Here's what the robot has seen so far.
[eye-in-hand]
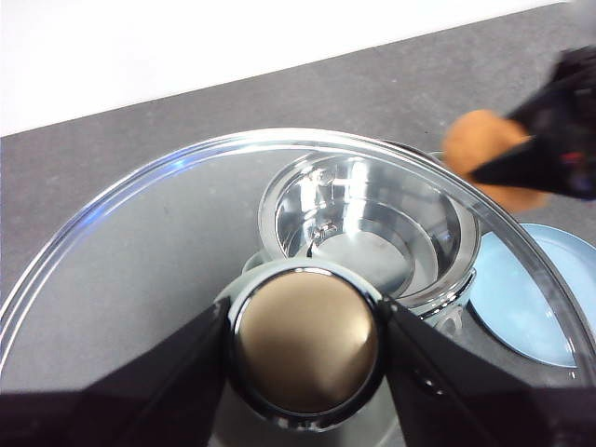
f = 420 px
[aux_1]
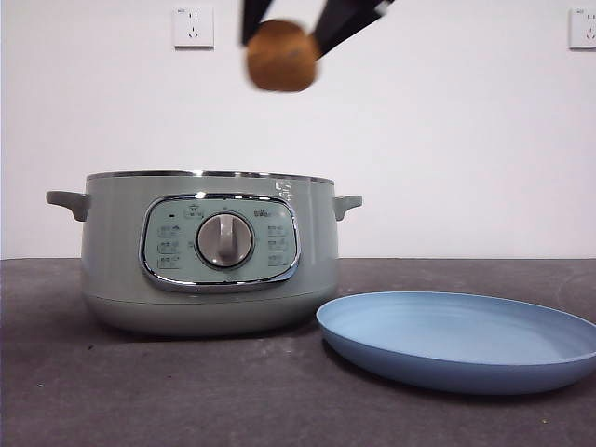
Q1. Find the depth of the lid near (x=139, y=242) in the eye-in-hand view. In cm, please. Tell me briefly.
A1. The lid near (x=139, y=242) in the eye-in-hand view sits about 60.9cm away.

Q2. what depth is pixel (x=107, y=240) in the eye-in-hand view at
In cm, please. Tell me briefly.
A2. That's 61.2cm.

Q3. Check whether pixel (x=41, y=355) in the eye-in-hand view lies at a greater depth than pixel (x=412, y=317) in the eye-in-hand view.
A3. Yes.

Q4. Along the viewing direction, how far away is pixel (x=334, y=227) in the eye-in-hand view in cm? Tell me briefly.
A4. It's roughly 56.5cm from the lens.

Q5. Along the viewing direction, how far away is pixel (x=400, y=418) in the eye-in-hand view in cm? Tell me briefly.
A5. Around 10.5cm.

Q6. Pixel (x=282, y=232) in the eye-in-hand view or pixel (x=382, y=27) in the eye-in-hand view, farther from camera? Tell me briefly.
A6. Pixel (x=382, y=27) in the eye-in-hand view is deeper.

